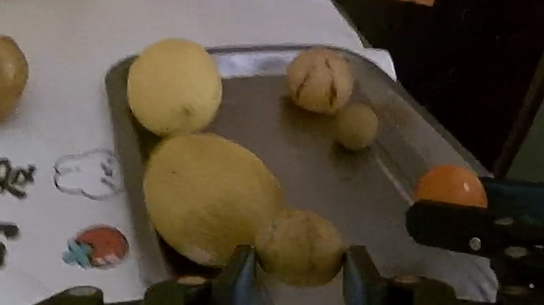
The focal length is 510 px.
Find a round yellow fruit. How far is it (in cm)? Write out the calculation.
Location: (174, 87)
Opposite edges: (126, 94), (221, 79)
Size in pixels = √((221 - 126)² + (94 - 79)²) = 96 px
Actual size ≈ 5.5 cm
Distance = focal length × actual size / size in pixels = 510 × 5.5 / 96 = 29.2 cm
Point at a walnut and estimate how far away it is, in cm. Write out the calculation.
Location: (319, 78)
Opposite edges: (286, 77), (354, 85)
Size in pixels = √((354 - 286)² + (85 - 77)²) = 68 px
Actual size ≈ 4.6 cm
Distance = focal length × actual size / size in pixels = 510 × 4.6 / 68 = 34.5 cm
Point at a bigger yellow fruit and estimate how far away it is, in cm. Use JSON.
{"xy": [213, 196], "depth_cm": 19.8}
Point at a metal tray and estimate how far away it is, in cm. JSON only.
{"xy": [315, 163], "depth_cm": 29.8}
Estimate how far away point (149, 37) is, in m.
0.40
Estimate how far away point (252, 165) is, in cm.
21.3
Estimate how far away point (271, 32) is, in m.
0.46
